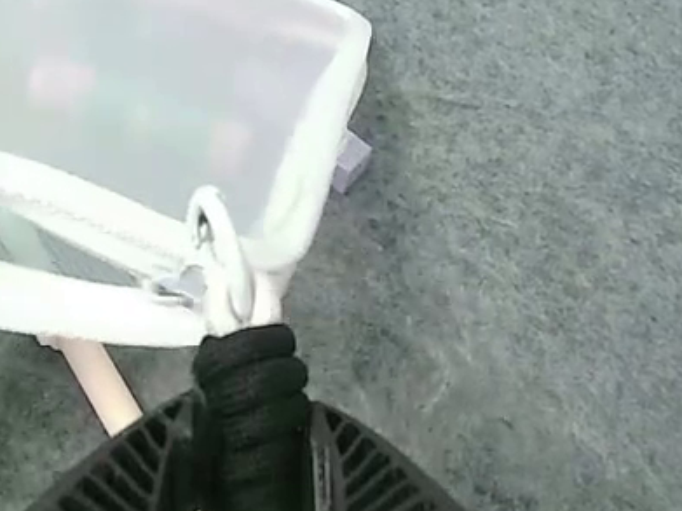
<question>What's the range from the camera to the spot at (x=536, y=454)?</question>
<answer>Around 262 mm</answer>
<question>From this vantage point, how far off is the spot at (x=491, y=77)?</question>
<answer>Around 345 mm</answer>
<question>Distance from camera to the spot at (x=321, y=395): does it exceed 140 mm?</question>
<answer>Yes</answer>
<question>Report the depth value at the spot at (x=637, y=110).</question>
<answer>Around 347 mm</answer>
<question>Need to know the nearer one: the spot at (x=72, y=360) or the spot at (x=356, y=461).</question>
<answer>The spot at (x=356, y=461)</answer>
